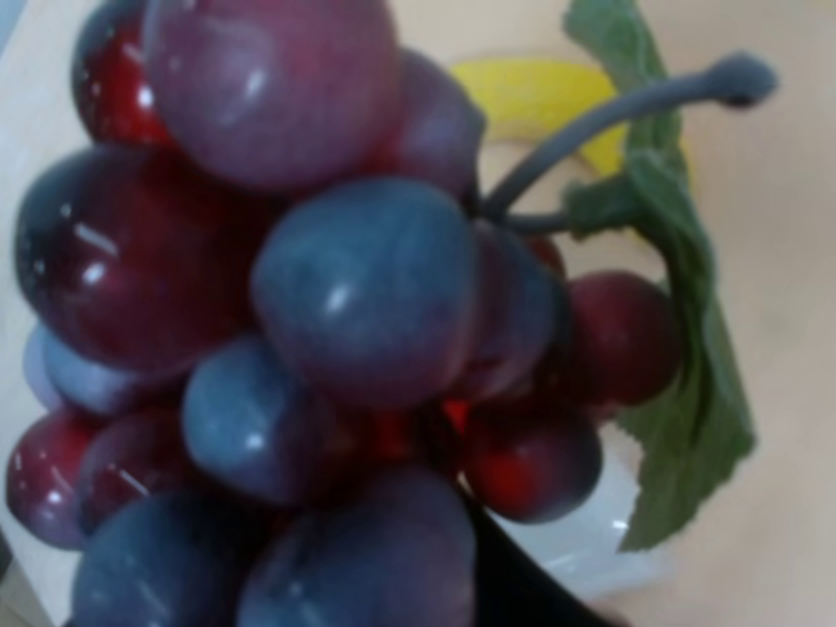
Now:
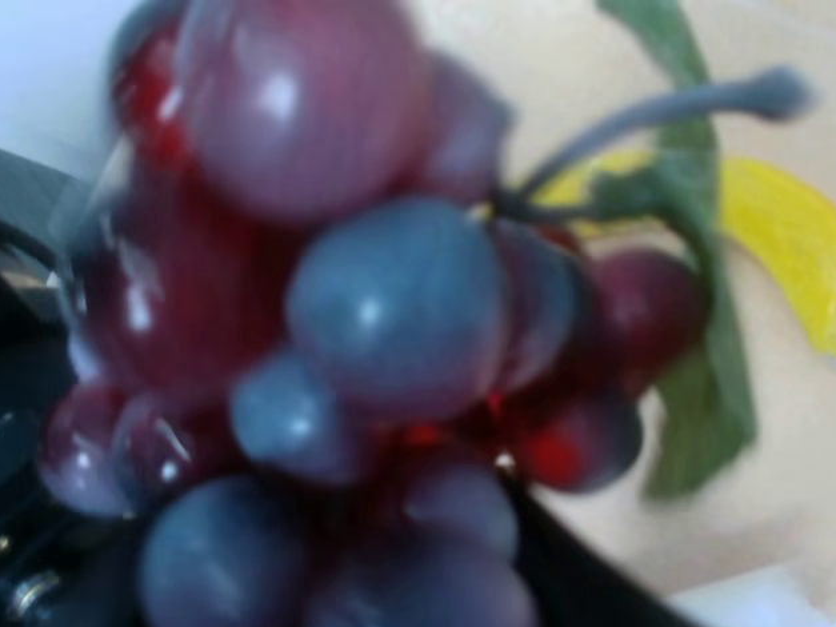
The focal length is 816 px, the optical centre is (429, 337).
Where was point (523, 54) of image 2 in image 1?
out of view
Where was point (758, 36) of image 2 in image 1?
out of view
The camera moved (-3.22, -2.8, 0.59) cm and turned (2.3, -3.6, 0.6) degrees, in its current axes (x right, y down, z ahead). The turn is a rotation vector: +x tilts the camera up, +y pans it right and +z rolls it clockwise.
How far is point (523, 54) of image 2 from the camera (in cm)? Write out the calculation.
Match in image 1: out of view, so can't triangulate
Depth ≈ 40.5 cm
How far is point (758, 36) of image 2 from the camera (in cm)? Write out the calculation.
Match in image 1: out of view, so can't triangulate
Depth ≈ 32.7 cm
